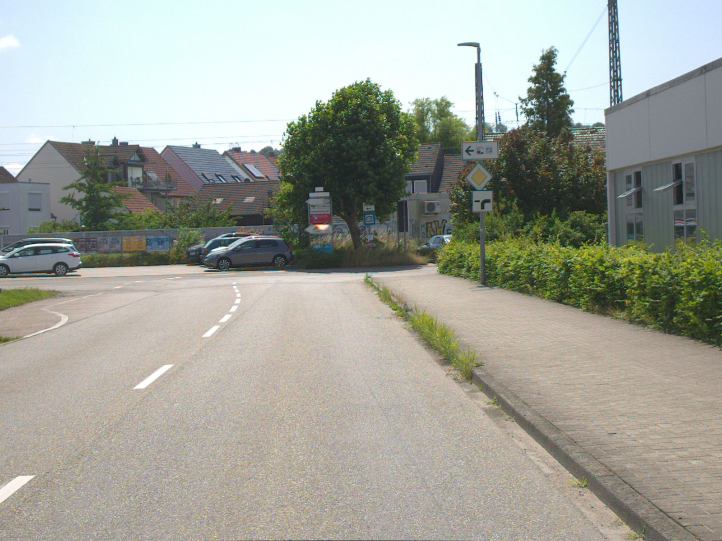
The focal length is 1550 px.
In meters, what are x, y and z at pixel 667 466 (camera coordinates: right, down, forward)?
(1.87, 1.19, 9.47)

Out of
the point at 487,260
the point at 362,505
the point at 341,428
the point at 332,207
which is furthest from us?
the point at 332,207

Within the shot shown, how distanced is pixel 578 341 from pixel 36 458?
10186mm

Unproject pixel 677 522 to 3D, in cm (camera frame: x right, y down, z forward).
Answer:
(158, 125, 778)

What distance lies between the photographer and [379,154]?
74.1 m

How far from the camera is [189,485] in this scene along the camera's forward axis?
9653 mm

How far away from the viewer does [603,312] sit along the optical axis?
1009 inches

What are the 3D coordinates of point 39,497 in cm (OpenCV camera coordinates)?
(-194, 136, 928)

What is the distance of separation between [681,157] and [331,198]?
142ft

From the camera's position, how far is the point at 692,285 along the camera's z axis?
1976 cm

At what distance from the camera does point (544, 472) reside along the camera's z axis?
10.2 m

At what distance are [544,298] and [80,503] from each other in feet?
74.7

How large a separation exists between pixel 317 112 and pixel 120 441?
64.6 metres

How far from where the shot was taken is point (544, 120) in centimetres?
6150

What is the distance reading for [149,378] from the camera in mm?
17282

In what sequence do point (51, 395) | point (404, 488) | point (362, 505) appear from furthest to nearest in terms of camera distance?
1. point (51, 395)
2. point (404, 488)
3. point (362, 505)

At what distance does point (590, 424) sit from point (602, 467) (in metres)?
2.10

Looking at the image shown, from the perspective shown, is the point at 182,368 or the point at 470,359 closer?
the point at 470,359

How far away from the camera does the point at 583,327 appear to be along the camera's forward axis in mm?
22652

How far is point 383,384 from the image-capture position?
16638mm

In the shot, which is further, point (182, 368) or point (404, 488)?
point (182, 368)

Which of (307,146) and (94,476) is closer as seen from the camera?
(94,476)

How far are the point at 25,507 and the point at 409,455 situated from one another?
318cm
